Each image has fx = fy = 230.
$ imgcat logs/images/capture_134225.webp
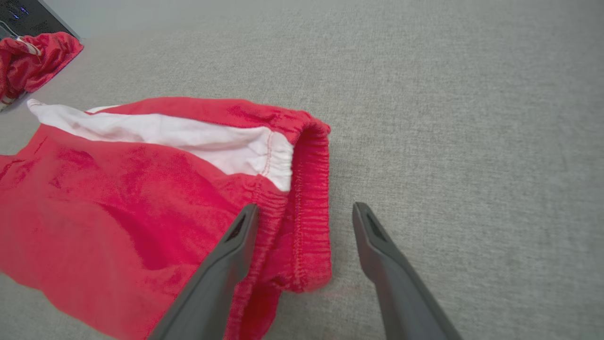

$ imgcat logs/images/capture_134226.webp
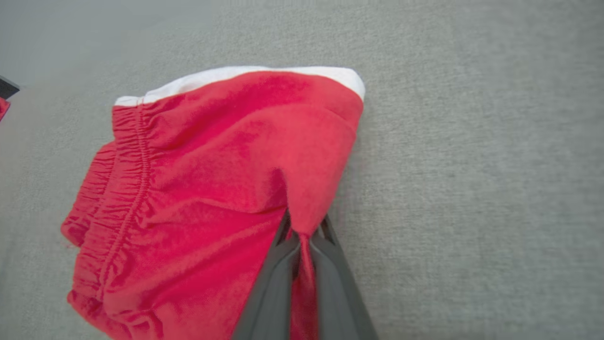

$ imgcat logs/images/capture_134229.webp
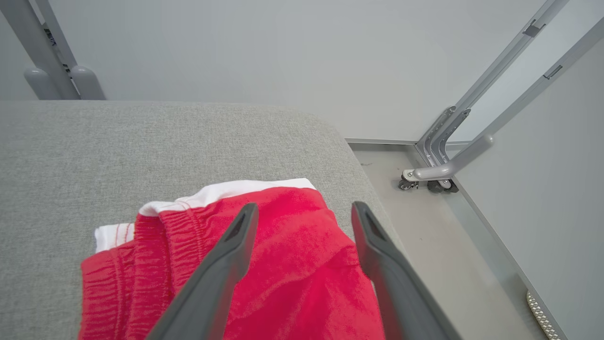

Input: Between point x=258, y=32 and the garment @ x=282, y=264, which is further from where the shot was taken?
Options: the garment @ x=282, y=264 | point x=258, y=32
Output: point x=258, y=32
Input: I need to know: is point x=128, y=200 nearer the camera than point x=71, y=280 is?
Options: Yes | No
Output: No
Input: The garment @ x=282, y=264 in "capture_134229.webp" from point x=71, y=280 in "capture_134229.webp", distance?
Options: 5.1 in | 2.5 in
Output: 5.1 in
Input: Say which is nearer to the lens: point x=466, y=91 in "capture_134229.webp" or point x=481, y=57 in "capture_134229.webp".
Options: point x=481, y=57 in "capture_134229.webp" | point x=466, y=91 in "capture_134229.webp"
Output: point x=481, y=57 in "capture_134229.webp"
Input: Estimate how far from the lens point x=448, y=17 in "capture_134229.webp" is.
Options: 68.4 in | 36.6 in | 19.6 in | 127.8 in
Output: 19.6 in
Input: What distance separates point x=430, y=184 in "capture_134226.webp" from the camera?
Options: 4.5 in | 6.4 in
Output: 4.5 in
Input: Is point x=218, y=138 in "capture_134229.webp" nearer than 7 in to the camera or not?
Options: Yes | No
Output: No
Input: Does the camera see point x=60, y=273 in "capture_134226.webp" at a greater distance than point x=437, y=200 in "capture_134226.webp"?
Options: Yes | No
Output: Yes
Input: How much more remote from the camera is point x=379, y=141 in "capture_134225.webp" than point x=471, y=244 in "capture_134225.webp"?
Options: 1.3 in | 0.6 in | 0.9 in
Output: 1.3 in
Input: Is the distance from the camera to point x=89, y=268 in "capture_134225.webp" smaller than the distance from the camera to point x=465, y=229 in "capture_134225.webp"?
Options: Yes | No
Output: No
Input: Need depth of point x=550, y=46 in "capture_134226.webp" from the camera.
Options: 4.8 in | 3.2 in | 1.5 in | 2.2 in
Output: 4.8 in
